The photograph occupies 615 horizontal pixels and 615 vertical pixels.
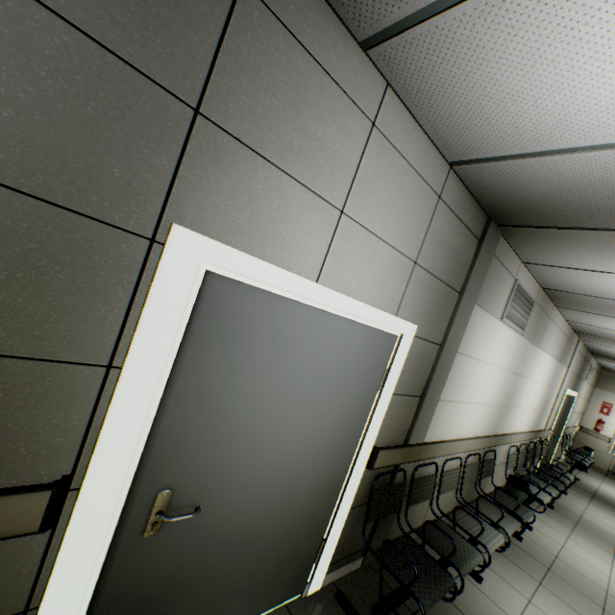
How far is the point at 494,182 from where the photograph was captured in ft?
6.93

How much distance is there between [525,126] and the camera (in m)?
1.55

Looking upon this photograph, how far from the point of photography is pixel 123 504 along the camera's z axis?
1284 millimetres

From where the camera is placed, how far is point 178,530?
147cm

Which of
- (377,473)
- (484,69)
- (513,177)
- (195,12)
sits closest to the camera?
(195,12)

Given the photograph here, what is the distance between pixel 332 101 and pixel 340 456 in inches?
84.4

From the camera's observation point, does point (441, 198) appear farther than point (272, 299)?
Yes

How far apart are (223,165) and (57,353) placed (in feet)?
2.91

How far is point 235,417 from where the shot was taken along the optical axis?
1519 millimetres

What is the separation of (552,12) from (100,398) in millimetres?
2079

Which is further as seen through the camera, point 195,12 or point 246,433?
point 246,433

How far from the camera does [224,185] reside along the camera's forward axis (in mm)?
1226

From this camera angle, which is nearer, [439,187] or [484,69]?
[484,69]

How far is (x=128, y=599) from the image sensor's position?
139 centimetres

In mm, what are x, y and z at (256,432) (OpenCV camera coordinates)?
(-272, 662, 1624)

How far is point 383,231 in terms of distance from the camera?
6.18 ft

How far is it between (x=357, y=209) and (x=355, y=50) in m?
0.71

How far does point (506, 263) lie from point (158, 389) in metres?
3.41

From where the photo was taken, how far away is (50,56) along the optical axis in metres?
0.85

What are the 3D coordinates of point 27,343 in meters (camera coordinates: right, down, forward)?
(-0.88, 0.11, 0.97)

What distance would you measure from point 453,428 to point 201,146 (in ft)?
11.8

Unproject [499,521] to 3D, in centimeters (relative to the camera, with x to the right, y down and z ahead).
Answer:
(208, 232, 333)

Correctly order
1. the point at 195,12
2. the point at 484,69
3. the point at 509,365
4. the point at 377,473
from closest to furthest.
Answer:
the point at 195,12 → the point at 484,69 → the point at 377,473 → the point at 509,365
